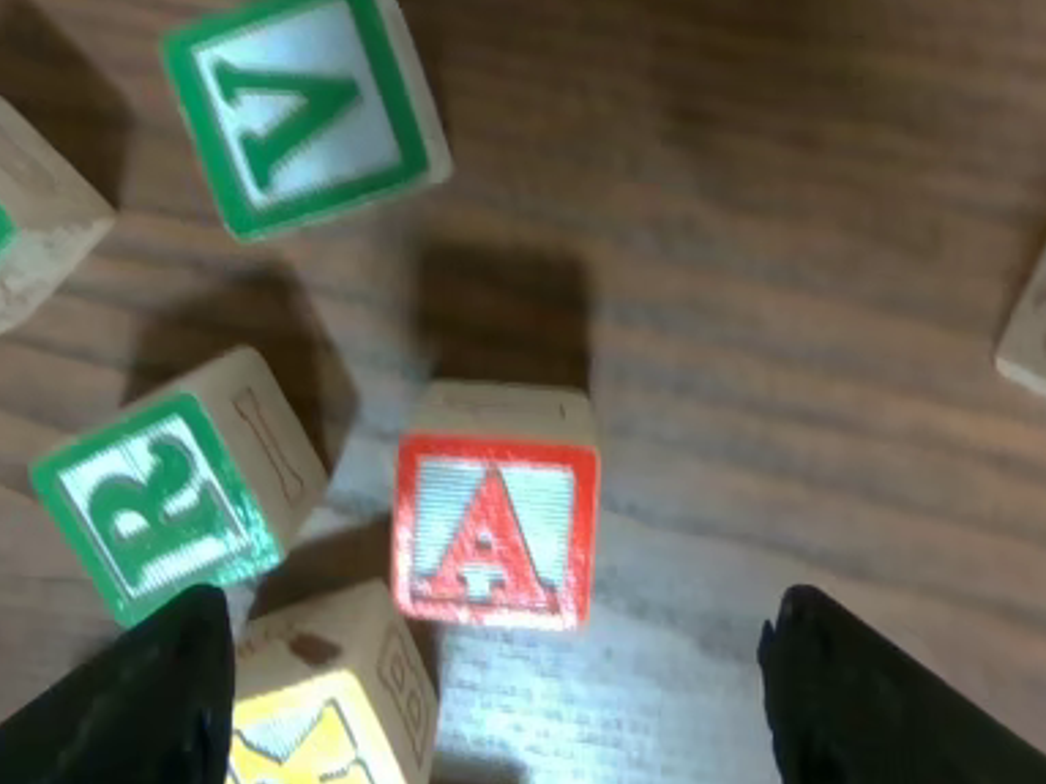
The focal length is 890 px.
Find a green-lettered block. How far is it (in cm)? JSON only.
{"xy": [178, 490], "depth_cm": 13.0}
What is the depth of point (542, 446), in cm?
12.7
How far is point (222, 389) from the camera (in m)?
0.137
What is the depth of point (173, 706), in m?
0.082
